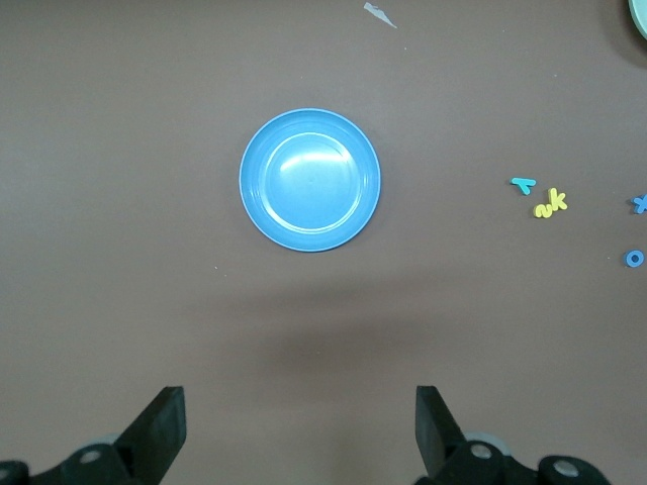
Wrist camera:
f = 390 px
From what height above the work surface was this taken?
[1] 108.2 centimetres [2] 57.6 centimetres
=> [2] 57.6 centimetres
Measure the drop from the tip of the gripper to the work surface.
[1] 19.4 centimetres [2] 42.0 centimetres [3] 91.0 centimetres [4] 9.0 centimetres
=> [2] 42.0 centimetres
